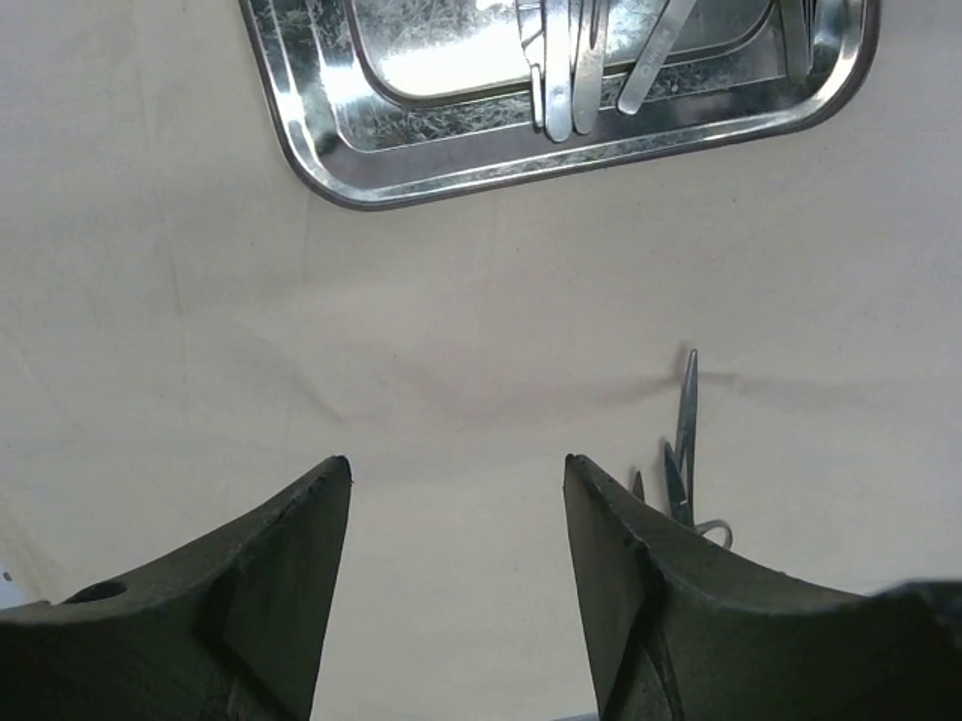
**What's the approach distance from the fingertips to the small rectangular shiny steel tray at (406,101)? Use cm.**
15.5 centimeters

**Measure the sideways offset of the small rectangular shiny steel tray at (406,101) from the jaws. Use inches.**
1.0 inches to the left

